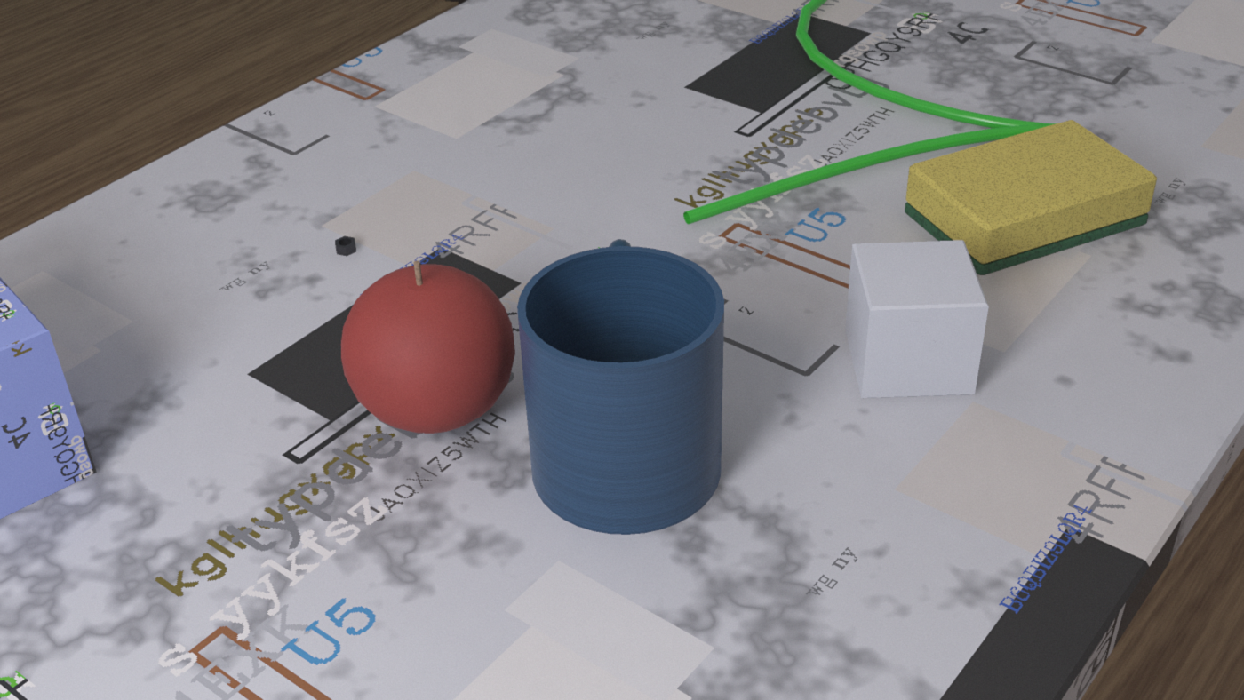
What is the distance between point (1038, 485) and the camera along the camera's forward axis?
56.6 cm

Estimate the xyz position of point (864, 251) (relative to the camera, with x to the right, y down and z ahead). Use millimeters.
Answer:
(103, -42, 613)

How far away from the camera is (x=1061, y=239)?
688mm

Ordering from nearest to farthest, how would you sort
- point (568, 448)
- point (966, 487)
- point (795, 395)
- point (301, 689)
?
point (301, 689) < point (568, 448) < point (966, 487) < point (795, 395)

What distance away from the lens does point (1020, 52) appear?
33.88 inches

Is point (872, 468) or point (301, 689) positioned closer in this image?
point (301, 689)

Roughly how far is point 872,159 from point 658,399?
29.6 centimetres

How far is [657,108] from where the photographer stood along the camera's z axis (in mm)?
818

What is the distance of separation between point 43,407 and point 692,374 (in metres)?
0.25

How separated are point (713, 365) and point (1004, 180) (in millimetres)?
241

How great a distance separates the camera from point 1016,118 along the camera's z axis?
798 millimetres

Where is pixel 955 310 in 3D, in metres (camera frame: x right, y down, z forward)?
(0.135, -0.016, 0.583)

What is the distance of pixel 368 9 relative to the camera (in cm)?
301.1

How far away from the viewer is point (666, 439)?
52.6cm

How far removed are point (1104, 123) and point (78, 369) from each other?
1.785ft

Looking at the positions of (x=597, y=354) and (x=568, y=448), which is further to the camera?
(x=597, y=354)

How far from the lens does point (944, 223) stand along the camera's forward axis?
0.69 metres
